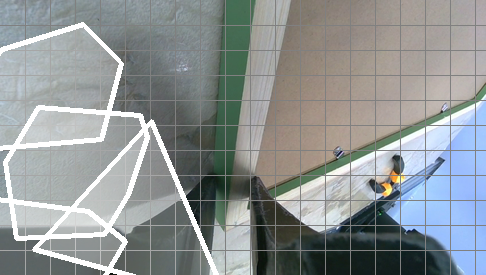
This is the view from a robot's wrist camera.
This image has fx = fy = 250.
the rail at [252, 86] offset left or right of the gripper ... 0.010 metres right
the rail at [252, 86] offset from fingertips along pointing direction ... 0.006 metres
